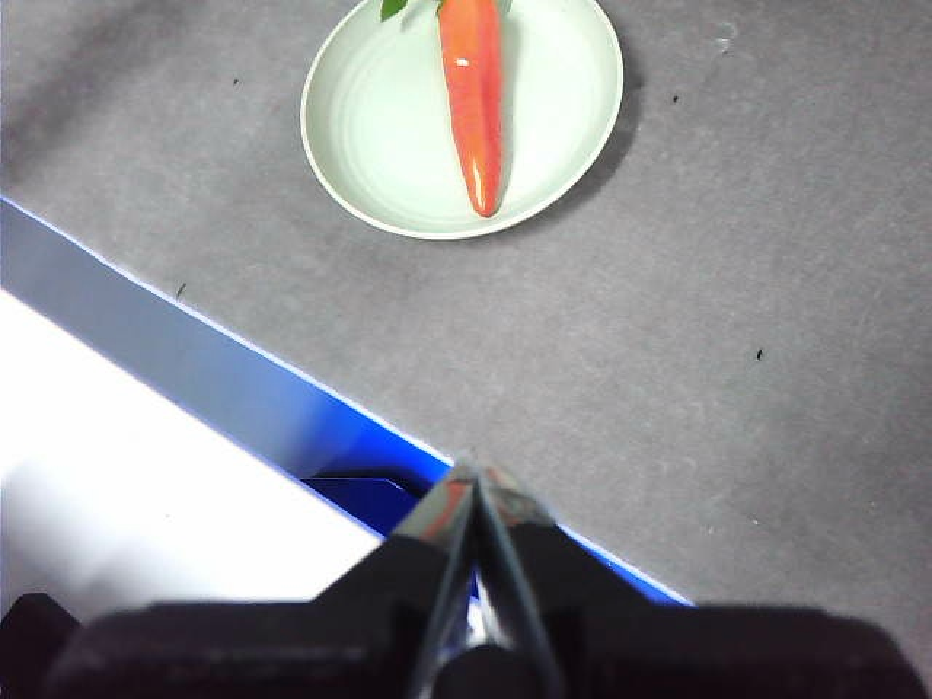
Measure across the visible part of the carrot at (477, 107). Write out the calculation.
Actual size ~ 2.9 cm
Edge pixels: (450, 108), (500, 107)
Apparent size = sqrt((500 - 450)**2 + (108 - 107)**2) = 50 px
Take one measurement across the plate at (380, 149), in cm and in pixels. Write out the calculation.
Actual size ~ 19.0 cm
Edge pixels: (300, 119), (615, 119)
Apparent size = 615 - 300 = 315 px
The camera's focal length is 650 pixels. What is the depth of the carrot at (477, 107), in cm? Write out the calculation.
Distance = focal length * actual size / apparent size = 650 * 2.9 / 50 = 37.7 cm
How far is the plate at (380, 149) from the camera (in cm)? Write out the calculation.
Distance = focal length * actual size / apparent size = 650 * 19.0 / 315 = 39.2 cm
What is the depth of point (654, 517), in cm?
32.5
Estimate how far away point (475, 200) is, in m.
0.376
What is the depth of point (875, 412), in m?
0.320
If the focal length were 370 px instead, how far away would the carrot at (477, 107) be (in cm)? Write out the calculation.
Distance = focal length * actual size / apparent size = 370 * 2.9 / 50 = 21.5 cm
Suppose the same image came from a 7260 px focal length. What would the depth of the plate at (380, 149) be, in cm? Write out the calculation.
Distance = focal length * actual size / apparent size = 7260 * 19.0 / 315 = 437.9 cm
